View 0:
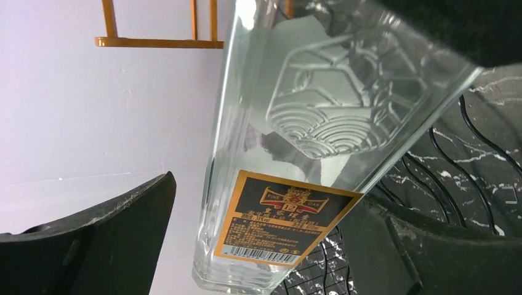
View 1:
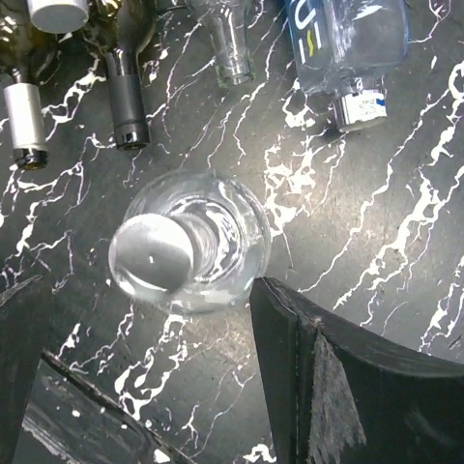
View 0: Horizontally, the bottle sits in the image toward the right.
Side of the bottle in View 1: right.
